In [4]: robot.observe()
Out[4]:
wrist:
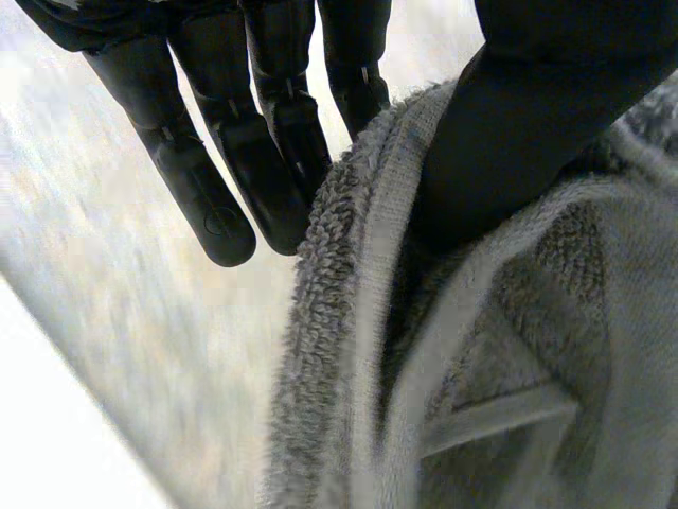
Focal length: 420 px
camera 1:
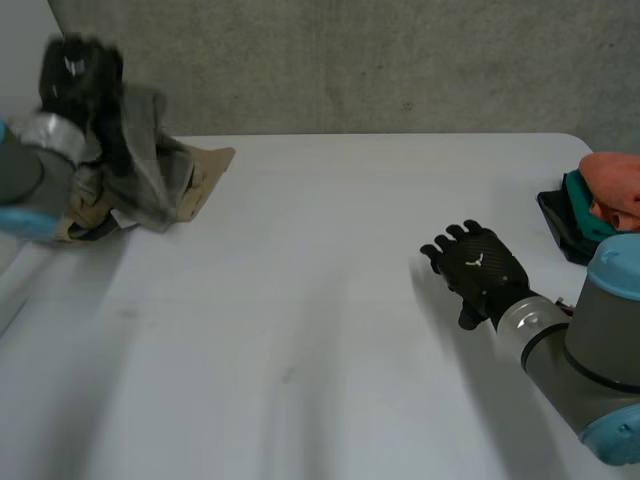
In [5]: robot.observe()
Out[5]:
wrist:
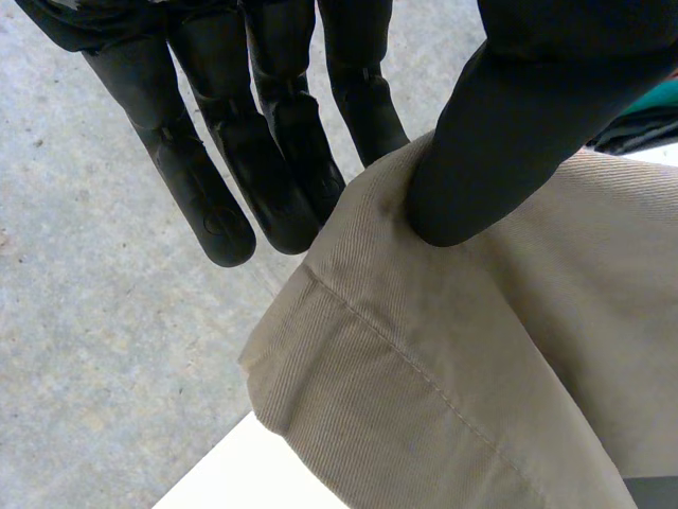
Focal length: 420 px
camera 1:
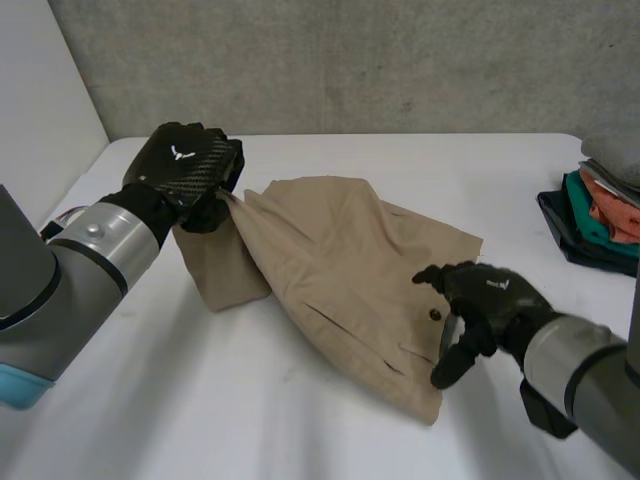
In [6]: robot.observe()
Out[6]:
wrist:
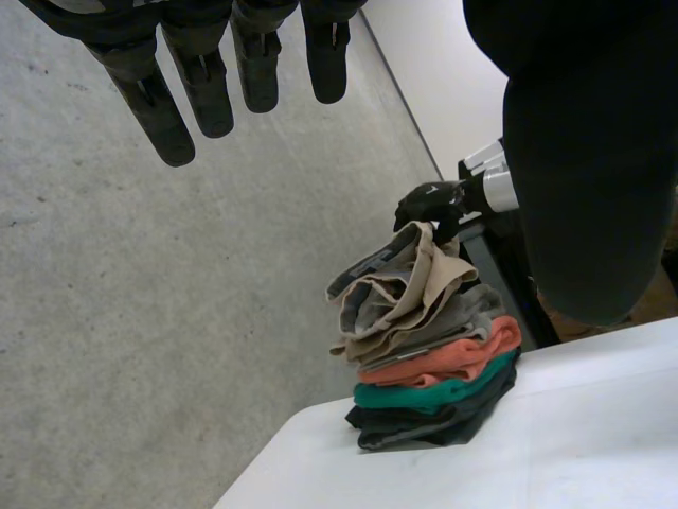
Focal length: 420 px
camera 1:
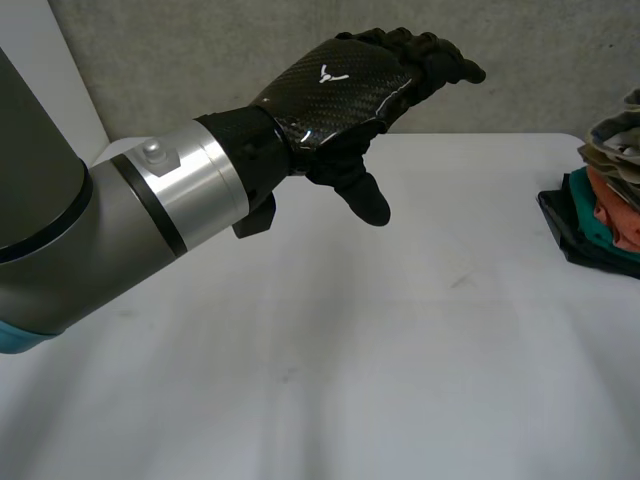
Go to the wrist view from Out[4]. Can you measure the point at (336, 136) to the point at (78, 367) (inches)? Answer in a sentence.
As the crow flies, the point at (336, 136) to the point at (78, 367) is 15.1 in.
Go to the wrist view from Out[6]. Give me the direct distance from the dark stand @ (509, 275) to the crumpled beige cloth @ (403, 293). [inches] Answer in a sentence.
The distance separating the dark stand @ (509, 275) and the crumpled beige cloth @ (403, 293) is roughly 51.7 in.
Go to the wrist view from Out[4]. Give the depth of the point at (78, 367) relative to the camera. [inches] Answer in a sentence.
Relative to the camera, the point at (78, 367) sits at a depth of 17.3 in.
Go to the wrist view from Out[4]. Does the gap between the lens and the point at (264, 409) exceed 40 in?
no
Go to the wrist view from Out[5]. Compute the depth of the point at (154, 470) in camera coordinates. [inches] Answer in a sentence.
The camera is separated from the point at (154, 470) by 23.4 in.
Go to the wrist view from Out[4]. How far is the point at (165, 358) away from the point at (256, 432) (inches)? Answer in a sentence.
From the point at (165, 358) to the point at (256, 432) it is 4.9 in.
